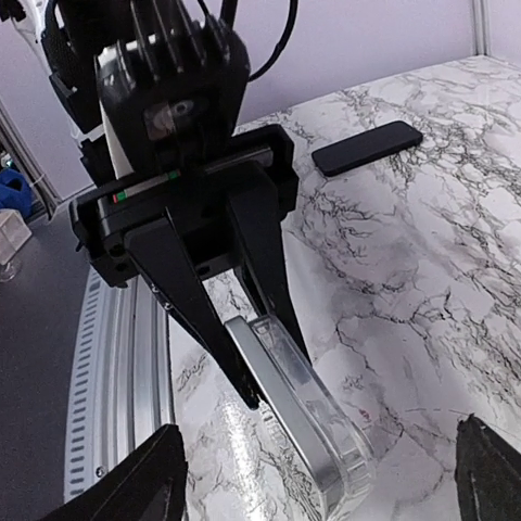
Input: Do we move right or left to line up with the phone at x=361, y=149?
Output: In the photo, the phone at x=361, y=149 is found to the right of the gripper.
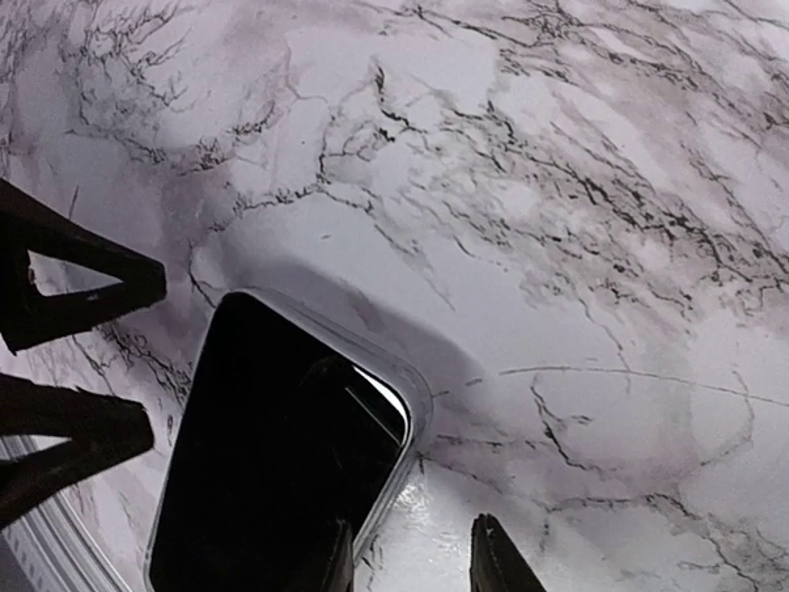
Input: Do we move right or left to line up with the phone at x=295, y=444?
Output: In the photo, the phone at x=295, y=444 is found to the left of the gripper.
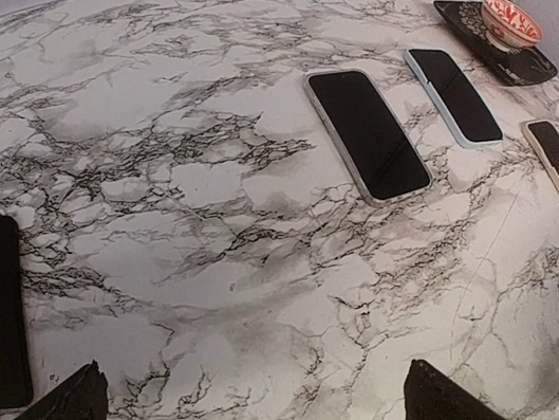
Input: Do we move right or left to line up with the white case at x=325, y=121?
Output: In the photo, the white case at x=325, y=121 is found to the right of the gripper.
